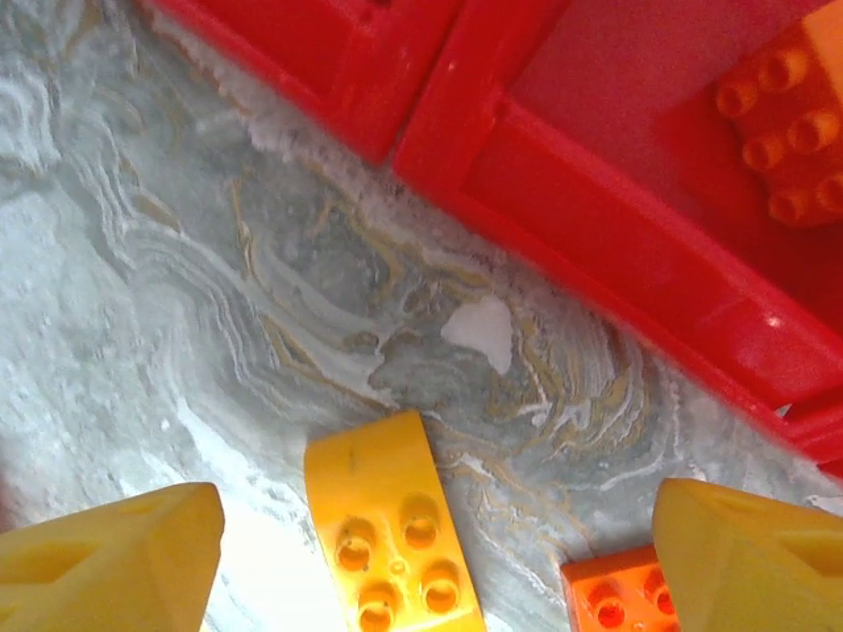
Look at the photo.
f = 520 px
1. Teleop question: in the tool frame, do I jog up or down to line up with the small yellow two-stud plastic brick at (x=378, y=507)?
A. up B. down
B
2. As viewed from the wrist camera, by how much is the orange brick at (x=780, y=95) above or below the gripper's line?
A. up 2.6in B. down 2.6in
A
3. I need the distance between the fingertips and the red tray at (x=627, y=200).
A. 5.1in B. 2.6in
B
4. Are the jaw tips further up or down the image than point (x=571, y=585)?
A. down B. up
B
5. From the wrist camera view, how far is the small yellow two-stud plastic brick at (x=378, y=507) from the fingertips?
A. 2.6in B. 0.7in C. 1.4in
C
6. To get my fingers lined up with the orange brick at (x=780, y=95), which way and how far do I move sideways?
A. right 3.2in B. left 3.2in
A
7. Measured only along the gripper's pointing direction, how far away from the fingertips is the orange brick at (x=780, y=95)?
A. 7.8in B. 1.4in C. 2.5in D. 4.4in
C
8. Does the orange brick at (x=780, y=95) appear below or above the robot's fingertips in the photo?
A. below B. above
B
